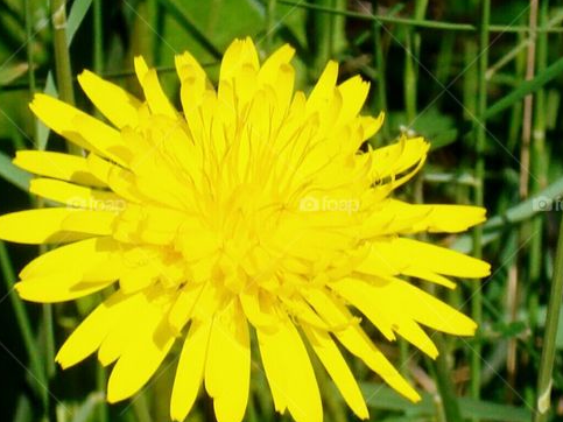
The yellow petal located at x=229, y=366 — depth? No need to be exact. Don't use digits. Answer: Six inches.
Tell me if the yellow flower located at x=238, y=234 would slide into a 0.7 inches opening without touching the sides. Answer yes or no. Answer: No.
